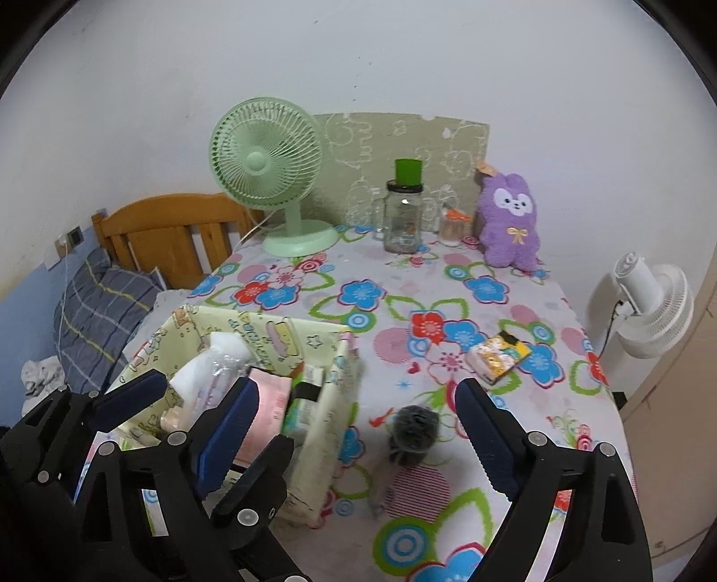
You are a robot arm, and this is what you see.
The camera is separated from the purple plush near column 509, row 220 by 47.1 centimetres.
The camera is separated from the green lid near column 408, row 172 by 45.6 centimetres.
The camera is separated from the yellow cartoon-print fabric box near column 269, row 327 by 24.9 centimetres.
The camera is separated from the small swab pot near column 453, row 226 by 54.4 centimetres.
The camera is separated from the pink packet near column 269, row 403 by 22.0 centimetres.
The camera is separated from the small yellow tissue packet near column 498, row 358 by 29.1 centimetres.
